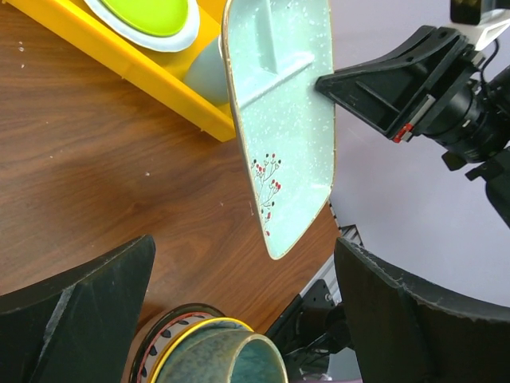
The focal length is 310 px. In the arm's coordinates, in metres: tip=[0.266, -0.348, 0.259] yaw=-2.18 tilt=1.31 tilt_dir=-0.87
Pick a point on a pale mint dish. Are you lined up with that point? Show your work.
Pale mint dish: pixel (276, 48)
Where the gripper would land if it went straight down: (82, 280)
Error right in the image ≈ 0.030 m
Error up in the image ≈ 0.147 m
Image right, in the arm's axes = (cos(yaw), sin(yaw)) = (cos(-2.18), sin(-2.18)) = (-0.572, -0.820)
Image up, in the arm's axes = (-sin(yaw), cos(yaw)) = (0.820, -0.572)
Move = error right × image right + error up × image up = 0.030 × (-0.572, -0.820) + 0.147 × (0.820, -0.572) = (0.103, -0.109) m
Goal = tip + move = (0.266, -0.348) + (0.103, -0.109) = (0.369, -0.457) m
Length of the move = √(0.103² + (-0.109)²) = 0.150 m
Lined up (within 0.02 m)? 0.150 ≥ 0.02, so no
